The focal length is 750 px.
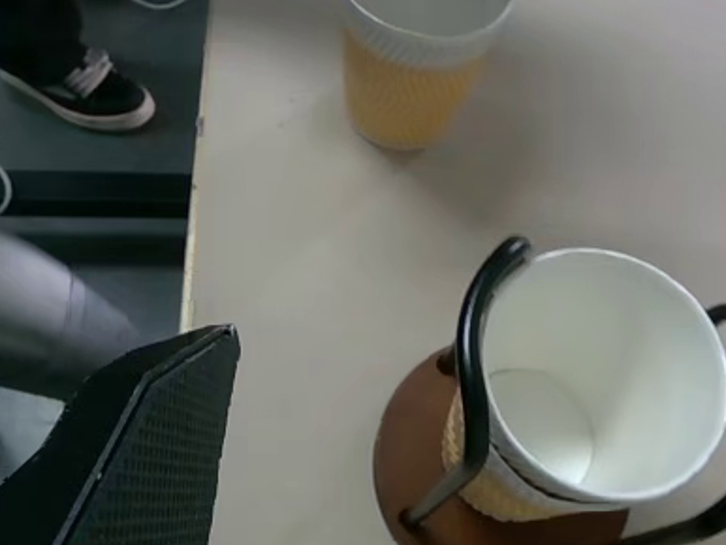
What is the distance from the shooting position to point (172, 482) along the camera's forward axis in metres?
0.079

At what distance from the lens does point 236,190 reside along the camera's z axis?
0.339 meters

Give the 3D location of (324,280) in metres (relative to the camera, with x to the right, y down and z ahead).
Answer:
(-0.016, 0.004, 0.325)

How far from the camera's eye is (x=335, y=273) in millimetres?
327

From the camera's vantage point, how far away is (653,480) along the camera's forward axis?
0.202 metres

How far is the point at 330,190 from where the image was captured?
34.5cm

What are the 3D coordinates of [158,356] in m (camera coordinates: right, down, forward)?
(-0.023, 0.010, 0.087)

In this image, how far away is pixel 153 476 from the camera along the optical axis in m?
0.075

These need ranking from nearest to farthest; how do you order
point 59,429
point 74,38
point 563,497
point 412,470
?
1. point 59,429
2. point 563,497
3. point 412,470
4. point 74,38

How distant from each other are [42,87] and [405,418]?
1.105m

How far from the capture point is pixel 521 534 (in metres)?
0.278

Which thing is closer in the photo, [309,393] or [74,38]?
[309,393]

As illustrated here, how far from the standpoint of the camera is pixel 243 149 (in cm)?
34.8

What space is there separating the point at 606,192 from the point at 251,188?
0.172 m

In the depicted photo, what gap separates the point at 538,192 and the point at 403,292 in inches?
3.46

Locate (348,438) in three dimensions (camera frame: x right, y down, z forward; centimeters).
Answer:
(-0.5, 6.6, 29.7)

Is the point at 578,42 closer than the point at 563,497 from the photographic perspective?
No

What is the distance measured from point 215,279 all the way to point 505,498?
6.04 inches

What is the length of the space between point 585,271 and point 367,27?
131 mm

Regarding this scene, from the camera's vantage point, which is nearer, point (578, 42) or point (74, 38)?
point (578, 42)

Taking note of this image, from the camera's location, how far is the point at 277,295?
1.047 feet

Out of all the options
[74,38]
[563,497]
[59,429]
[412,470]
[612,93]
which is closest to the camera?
[59,429]

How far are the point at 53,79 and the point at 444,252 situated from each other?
104.2 cm
